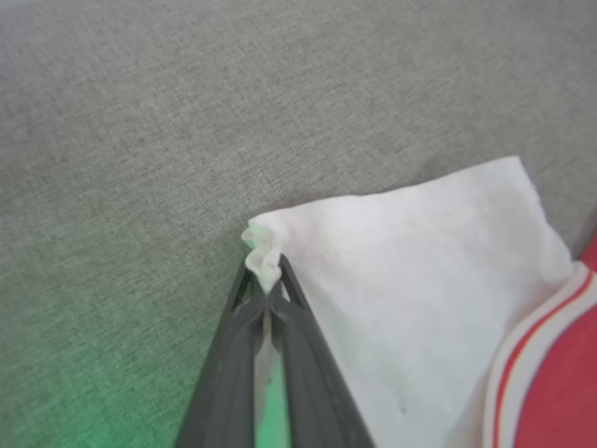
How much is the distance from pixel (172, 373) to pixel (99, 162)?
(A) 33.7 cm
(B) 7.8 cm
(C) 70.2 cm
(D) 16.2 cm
B
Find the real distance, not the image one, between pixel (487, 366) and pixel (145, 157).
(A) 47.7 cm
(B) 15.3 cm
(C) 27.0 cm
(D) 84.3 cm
B
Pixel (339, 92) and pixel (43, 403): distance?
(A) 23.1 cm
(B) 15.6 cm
B
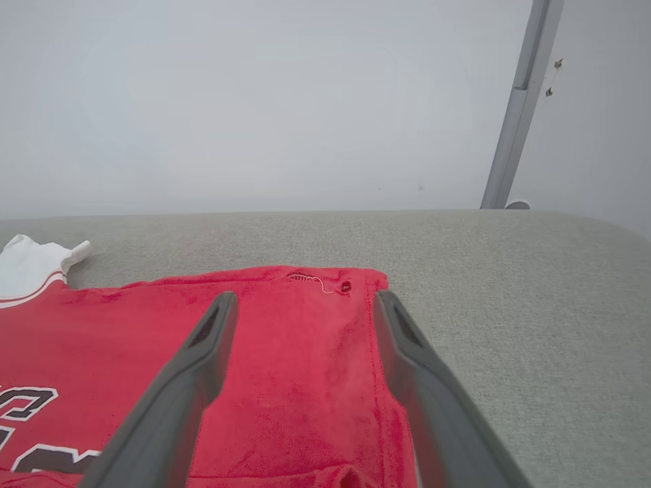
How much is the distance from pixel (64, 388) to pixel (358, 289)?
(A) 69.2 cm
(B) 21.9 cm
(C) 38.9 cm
B
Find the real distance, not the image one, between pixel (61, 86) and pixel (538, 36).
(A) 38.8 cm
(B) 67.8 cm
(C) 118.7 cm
B
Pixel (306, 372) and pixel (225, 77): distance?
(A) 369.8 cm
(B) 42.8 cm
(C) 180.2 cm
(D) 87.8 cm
B
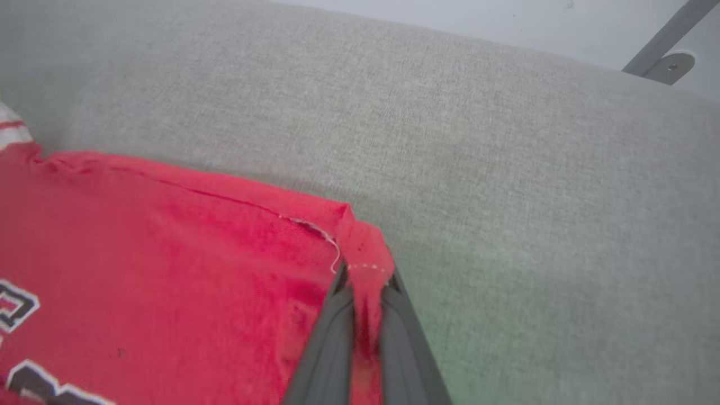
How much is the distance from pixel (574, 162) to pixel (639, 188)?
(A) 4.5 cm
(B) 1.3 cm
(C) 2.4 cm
A
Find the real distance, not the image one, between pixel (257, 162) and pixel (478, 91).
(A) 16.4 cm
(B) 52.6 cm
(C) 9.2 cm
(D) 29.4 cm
A
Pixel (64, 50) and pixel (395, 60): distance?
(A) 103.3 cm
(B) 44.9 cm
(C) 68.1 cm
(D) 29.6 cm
D
